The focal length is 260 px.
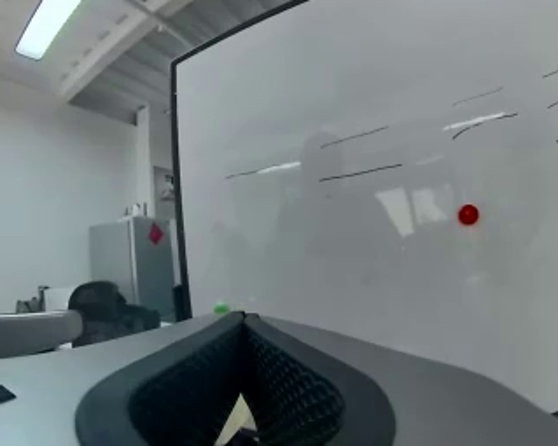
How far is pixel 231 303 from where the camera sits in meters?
0.599

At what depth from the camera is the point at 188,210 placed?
648 mm

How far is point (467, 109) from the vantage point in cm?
42.8

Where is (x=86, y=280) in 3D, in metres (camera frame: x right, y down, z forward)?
(-1.935, 0.665, 2.333)

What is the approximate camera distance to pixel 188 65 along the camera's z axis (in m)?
0.663

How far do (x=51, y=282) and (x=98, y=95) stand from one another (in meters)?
2.285

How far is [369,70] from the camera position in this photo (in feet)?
1.611

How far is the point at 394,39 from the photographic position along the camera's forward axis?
46.8 cm

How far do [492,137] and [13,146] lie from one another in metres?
3.255

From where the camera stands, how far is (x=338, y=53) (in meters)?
0.512

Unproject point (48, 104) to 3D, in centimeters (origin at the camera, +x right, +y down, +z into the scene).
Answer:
(-248.2, -119.2, 203.1)

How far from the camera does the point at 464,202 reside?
0.438 meters

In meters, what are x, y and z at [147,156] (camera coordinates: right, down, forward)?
(-1.669, -0.813, 3.039)

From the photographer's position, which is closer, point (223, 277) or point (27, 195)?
point (223, 277)

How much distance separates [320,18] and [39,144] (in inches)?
115.05

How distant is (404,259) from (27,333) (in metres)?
0.528

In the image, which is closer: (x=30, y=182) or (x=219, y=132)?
(x=219, y=132)

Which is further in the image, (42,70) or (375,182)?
(42,70)

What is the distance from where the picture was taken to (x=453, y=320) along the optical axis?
1.457ft

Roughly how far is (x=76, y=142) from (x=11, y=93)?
883 millimetres

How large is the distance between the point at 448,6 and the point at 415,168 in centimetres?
39.0
